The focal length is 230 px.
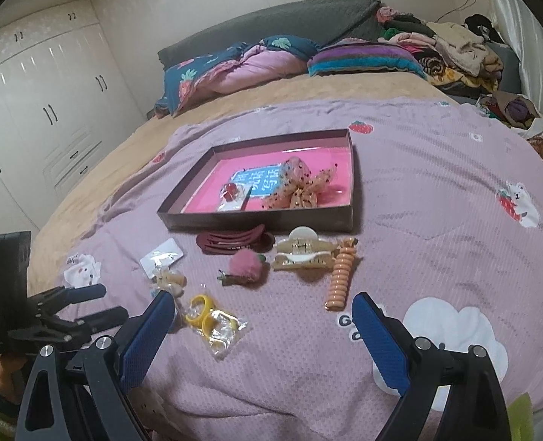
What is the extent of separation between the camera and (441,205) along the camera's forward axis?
25.1 cm

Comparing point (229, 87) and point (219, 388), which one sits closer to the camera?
point (219, 388)

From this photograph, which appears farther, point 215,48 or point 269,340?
point 215,48

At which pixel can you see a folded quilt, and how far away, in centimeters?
[235,74], 116.3 centimeters

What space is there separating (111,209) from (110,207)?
2.0cm

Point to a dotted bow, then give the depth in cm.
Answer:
(297, 189), 32.5 cm

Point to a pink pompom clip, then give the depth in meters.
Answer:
[244, 269], 0.244 meters

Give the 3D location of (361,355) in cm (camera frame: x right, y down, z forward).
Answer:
(8.0, 11.5, 16.6)

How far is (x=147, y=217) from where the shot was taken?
1.407 feet

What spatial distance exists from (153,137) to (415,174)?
1.171 meters

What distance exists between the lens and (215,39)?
163.3 cm

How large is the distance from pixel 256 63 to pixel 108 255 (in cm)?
128.6

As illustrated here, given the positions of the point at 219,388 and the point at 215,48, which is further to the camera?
the point at 215,48

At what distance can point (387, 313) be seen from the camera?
0.608ft

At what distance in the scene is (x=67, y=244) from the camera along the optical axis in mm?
501

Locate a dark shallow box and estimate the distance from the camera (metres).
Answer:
(280, 218), 0.286 metres

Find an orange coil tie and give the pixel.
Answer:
(341, 280)

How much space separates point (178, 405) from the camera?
174mm

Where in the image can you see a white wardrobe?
(31, 127)

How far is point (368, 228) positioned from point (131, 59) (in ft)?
10.269

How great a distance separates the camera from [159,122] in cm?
136.3

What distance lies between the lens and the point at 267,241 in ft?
0.960

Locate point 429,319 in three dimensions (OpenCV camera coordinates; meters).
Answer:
(0.149, 0.090, 0.164)
